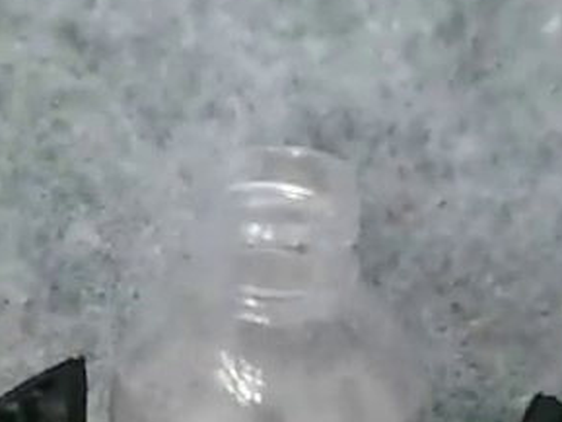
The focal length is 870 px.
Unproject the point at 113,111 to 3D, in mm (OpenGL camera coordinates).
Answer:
(-24, 14, -123)

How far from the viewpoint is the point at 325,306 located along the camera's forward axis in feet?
0.412

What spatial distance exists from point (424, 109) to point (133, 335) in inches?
2.12

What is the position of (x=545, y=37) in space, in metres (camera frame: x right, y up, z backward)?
(0.034, 0.022, -0.120)

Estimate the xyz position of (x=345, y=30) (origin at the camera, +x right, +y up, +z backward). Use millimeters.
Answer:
(8, 24, -119)

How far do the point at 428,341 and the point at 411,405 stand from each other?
10 millimetres

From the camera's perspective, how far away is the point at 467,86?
0.402 ft

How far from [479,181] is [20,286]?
71 millimetres

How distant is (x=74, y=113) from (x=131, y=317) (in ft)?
0.107

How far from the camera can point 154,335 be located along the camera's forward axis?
0.424 ft

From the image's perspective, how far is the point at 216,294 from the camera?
0.125 metres

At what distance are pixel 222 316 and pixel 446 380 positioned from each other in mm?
39

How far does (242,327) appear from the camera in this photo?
12.5 centimetres

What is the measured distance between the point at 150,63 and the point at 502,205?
5.4cm

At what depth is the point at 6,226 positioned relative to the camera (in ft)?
0.426

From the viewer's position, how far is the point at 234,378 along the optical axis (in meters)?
0.126

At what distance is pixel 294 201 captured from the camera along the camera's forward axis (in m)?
0.127

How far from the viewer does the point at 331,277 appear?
0.413 ft
